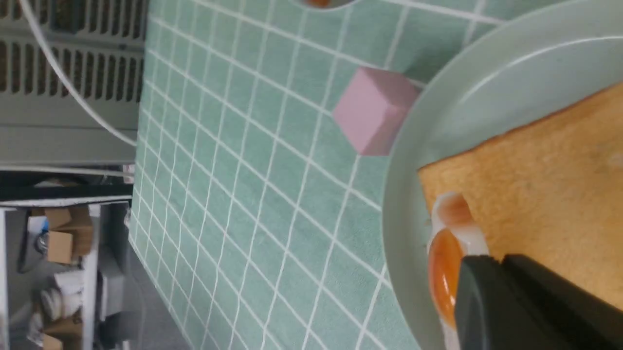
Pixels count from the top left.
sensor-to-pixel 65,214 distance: 256.7 cm
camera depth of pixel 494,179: 19.4 cm
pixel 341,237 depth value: 30.8 cm
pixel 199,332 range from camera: 49.9 cm
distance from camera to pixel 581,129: 16.7 cm
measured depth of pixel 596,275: 16.3 cm
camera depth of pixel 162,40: 55.5 cm
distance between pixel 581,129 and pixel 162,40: 51.2 cm
